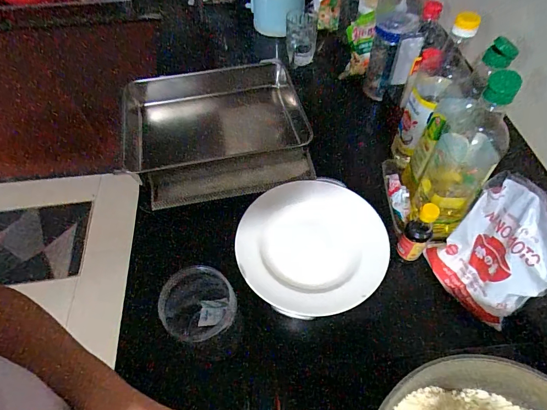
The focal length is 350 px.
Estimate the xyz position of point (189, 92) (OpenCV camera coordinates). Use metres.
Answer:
(-0.200, -0.269, 0.828)

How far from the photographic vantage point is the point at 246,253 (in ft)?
1.61

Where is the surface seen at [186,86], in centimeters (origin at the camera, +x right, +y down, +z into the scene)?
(-20.5, -28.1, 81.8)

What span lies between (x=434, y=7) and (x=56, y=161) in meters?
0.88

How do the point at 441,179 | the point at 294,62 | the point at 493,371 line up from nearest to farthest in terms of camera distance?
the point at 493,371
the point at 441,179
the point at 294,62

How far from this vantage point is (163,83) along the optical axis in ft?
2.62

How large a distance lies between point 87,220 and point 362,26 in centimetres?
161.7

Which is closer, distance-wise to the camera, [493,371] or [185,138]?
[493,371]

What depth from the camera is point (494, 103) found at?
407 millimetres

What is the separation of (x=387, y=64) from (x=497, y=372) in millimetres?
641

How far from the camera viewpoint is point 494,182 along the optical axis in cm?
48.7

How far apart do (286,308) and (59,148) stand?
686 mm

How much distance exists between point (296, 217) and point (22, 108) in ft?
2.28

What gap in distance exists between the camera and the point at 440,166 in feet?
1.81

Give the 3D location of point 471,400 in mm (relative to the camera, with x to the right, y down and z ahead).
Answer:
(206, 203, 359)

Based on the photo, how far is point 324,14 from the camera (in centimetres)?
99.7

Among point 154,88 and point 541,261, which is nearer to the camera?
point 541,261

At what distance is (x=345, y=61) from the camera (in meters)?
0.90

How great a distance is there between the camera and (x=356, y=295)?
45.1cm

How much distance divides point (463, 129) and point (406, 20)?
32.7 centimetres

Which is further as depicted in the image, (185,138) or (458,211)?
(185,138)

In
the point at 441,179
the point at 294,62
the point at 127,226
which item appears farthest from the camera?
the point at 127,226

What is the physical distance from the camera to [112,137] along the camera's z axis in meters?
0.78
